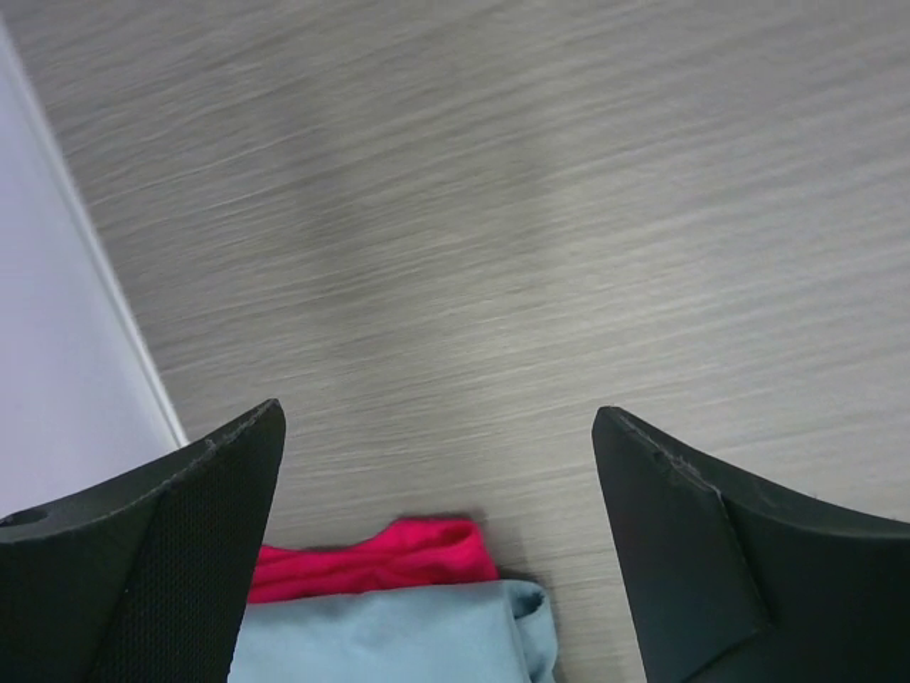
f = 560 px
- claw tip to the red garment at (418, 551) distance: 284 mm
- L/R of the cloth at (478, 632) w.r.t. gripper: Right
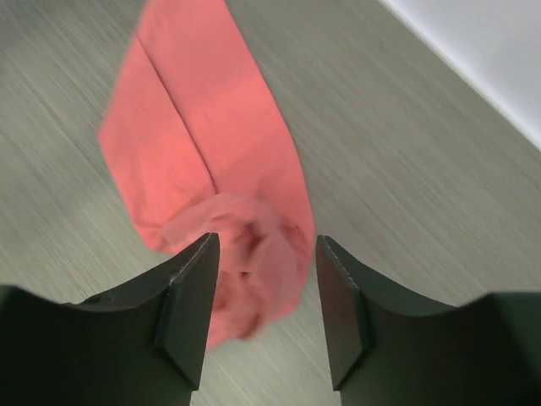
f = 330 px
- claw tip to the red garment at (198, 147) distance: 316 mm
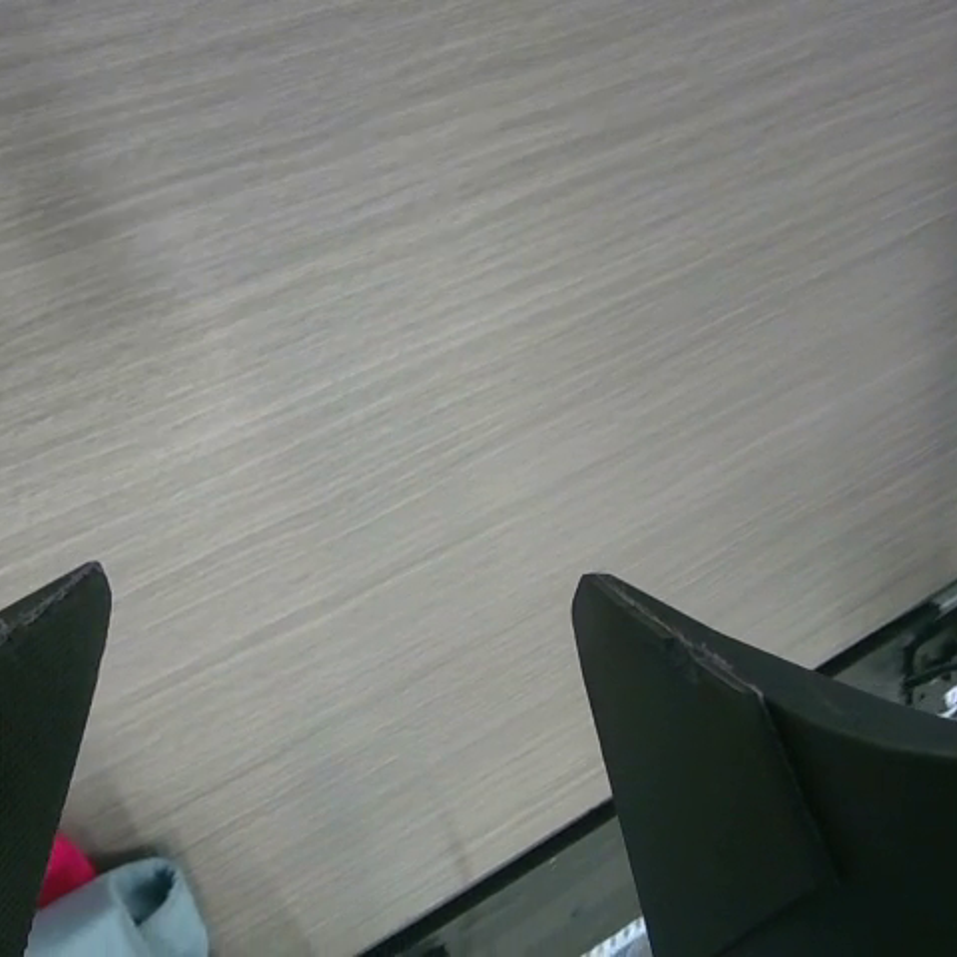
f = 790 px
- claw tip to the cloth at (112, 916) distance: 250 mm
